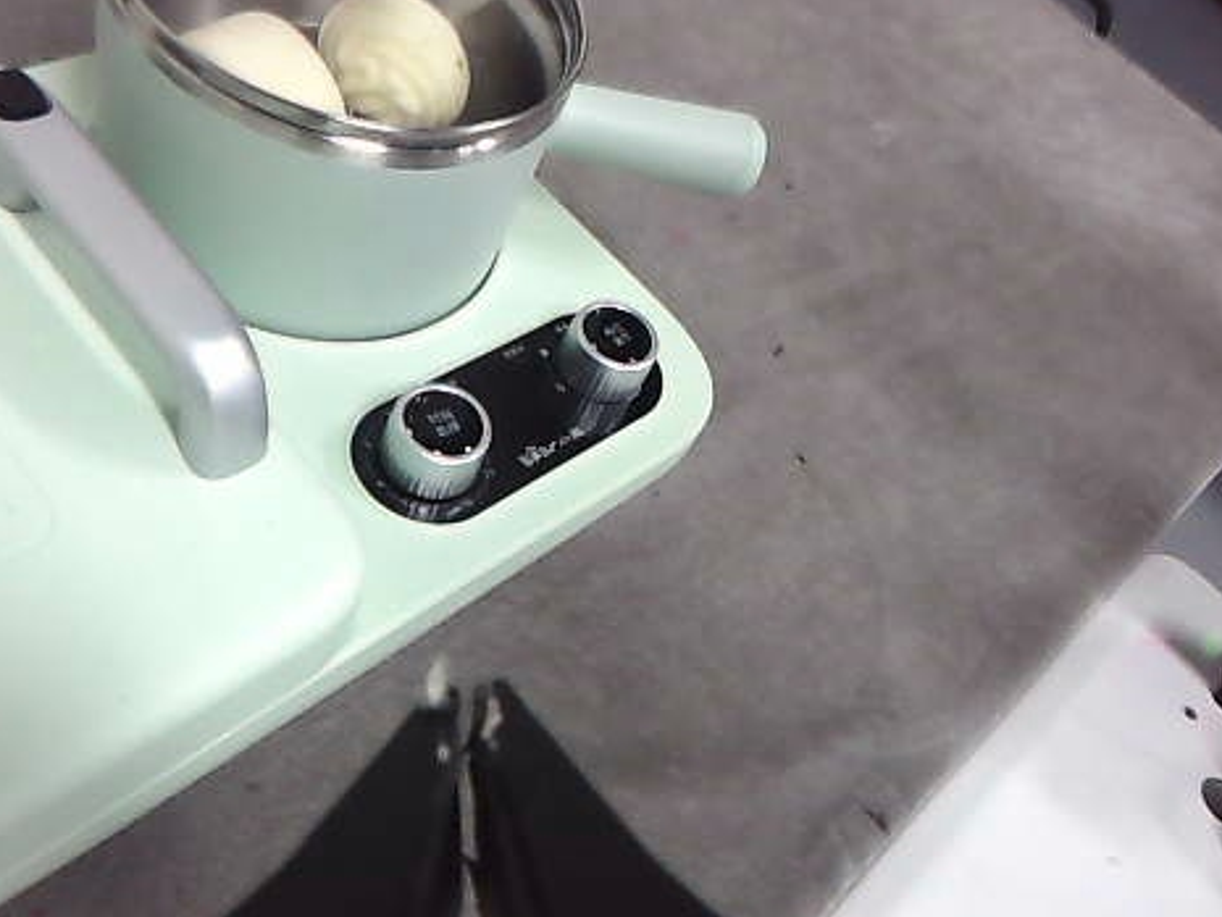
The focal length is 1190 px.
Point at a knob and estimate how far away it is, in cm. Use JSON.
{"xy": [434, 442], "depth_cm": 37.5}
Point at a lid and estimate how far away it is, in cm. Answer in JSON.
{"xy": [353, 40], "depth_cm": 40.3}
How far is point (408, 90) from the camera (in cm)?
41.2
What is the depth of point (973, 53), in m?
0.786
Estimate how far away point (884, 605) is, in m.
0.487
